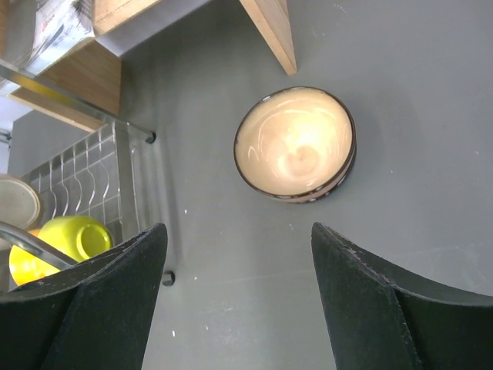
Operator: How far the fingers are from the cream-white bowl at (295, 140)? Answer in a sentence.
Robot: The cream-white bowl is located 241 mm from the end effector's fingertips.
